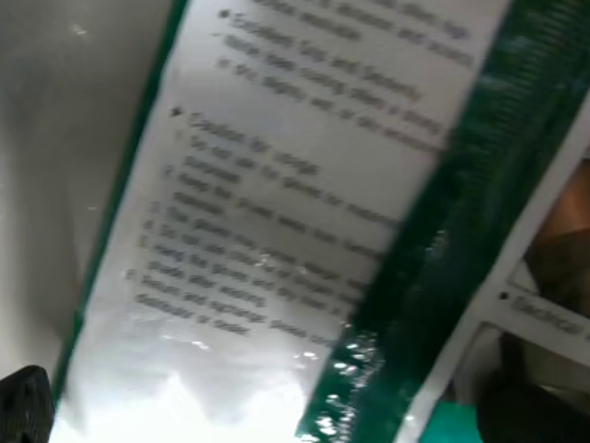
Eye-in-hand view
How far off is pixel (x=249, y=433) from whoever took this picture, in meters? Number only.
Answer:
0.101
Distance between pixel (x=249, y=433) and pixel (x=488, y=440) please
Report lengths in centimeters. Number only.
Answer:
4.9
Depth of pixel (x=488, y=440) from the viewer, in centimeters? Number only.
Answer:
9.5
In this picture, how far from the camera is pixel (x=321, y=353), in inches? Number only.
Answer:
3.9
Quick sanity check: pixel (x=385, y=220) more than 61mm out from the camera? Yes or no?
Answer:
yes
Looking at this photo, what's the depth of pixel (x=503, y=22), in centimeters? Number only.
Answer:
8.6
